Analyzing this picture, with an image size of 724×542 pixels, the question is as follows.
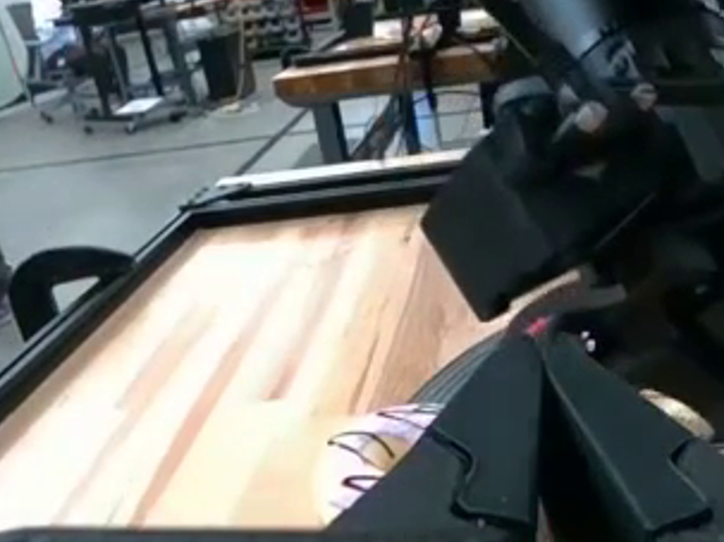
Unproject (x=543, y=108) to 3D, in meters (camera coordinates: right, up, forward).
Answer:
(0.042, 0.038, 0.174)

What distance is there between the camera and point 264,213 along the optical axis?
79.9cm

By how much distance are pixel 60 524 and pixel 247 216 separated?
43.0 centimetres

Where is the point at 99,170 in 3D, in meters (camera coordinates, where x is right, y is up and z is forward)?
(-1.339, 0.527, 4.240)

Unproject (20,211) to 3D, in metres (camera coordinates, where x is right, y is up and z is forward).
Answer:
(-1.540, 0.279, 3.794)

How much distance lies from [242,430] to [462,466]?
40.2 cm

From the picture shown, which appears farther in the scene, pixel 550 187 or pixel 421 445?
pixel 550 187

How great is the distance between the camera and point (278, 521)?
0.38m

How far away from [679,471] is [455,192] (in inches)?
5.53

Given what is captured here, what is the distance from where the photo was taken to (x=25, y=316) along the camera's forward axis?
2.261 feet

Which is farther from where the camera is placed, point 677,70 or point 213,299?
point 213,299

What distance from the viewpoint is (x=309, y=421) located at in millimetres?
448

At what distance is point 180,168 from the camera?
4.00 m

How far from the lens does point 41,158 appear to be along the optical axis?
4.70 metres

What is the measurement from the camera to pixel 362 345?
519 millimetres

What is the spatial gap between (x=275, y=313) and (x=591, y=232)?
428mm

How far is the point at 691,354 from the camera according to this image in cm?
19.8

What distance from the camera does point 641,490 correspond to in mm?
62

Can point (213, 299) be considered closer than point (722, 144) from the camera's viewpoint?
No

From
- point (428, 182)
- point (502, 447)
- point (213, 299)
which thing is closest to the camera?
point (502, 447)

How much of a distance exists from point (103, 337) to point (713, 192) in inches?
20.30

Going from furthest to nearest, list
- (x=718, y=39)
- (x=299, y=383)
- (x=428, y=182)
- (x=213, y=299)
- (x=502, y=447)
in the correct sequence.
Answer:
(x=428, y=182) → (x=213, y=299) → (x=299, y=383) → (x=718, y=39) → (x=502, y=447)

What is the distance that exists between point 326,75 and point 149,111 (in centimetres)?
377.4
